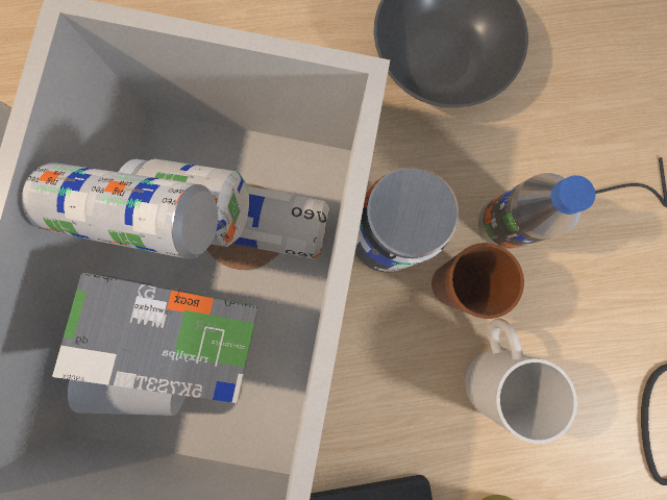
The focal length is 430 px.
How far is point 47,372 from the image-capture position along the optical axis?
390 millimetres

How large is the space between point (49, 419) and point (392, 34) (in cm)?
53.0

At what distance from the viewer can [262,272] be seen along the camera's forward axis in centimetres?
46.9

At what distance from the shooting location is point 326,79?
1.127 feet

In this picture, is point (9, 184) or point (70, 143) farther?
point (70, 143)

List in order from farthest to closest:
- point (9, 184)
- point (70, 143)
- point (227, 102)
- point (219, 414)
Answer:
point (219, 414)
point (227, 102)
point (70, 143)
point (9, 184)

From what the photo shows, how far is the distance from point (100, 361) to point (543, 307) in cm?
43.5

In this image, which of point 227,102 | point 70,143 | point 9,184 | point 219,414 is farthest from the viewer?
point 219,414

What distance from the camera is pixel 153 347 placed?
0.33 m

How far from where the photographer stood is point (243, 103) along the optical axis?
41.8 centimetres

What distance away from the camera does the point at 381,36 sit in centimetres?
47.4

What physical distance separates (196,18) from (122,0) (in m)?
0.09

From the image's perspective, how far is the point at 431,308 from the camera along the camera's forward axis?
1.557 ft

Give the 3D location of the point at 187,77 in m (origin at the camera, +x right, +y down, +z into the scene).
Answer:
(-0.130, -0.154, 0.386)

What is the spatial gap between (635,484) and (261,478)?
394mm

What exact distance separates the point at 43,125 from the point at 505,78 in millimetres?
438

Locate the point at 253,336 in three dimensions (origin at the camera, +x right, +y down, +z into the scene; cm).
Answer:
(-8.5, 9.3, 46.1)

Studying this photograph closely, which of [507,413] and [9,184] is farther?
[507,413]

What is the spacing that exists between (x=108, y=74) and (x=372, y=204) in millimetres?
273

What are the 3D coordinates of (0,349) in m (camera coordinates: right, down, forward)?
(-0.250, 0.075, 0.325)

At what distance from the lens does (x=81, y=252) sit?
1.340 feet

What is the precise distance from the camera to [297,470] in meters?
0.29

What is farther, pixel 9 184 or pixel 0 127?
pixel 0 127
